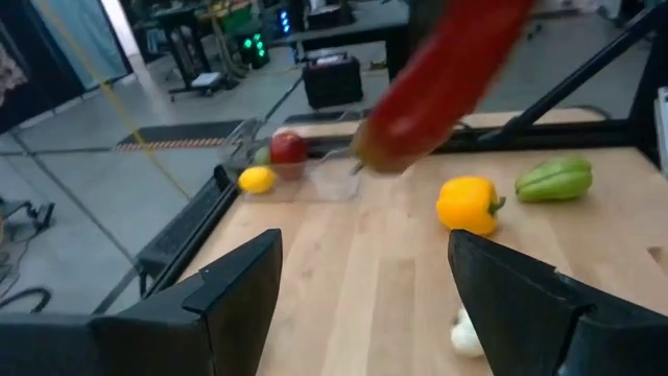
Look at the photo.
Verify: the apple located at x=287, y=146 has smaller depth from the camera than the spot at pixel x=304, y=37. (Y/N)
Y
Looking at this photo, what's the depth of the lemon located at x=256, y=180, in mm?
624 mm
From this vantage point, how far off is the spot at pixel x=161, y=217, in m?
2.220 m
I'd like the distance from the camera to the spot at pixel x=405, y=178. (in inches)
24.8 in
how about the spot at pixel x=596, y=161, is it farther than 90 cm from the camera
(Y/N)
N
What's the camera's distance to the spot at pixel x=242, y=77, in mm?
4636 mm
